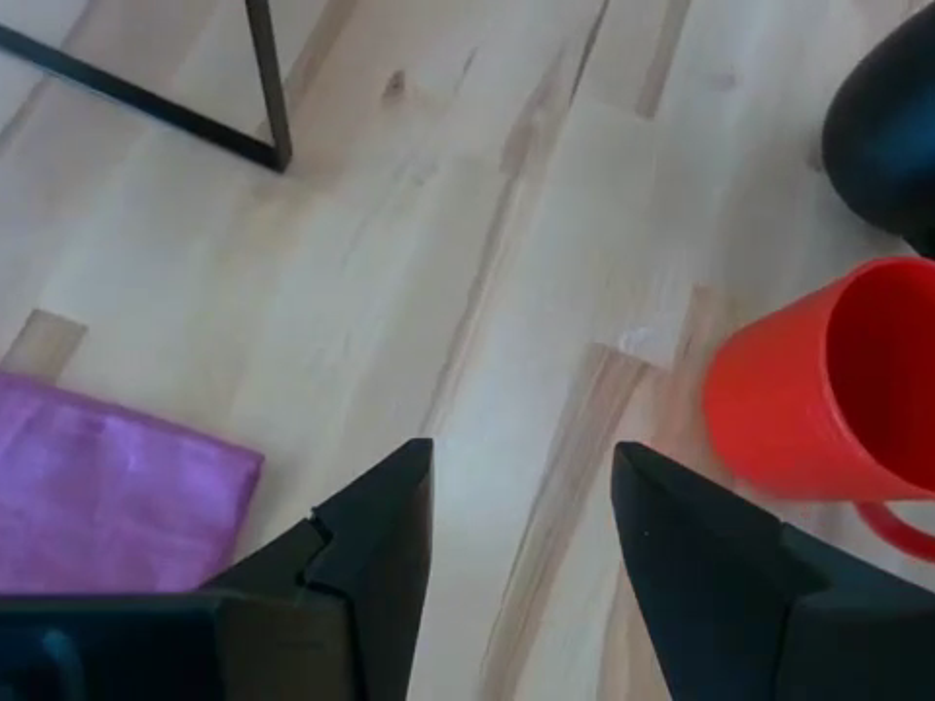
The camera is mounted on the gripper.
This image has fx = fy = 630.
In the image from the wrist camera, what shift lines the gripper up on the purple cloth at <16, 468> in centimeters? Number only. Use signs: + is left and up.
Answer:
(17.8, -6.2)
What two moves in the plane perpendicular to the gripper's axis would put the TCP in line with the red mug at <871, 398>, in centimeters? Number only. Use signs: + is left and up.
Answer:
(-16.9, -5.7)
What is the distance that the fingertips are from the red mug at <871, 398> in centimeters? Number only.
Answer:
24.0
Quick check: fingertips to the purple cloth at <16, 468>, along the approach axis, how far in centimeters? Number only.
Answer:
10.6
